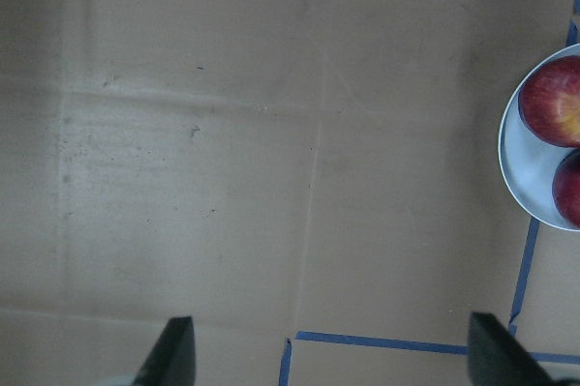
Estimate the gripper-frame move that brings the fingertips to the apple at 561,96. 8.2in right, 3.5in up, 8.9in forward
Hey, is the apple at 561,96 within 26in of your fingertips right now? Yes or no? yes
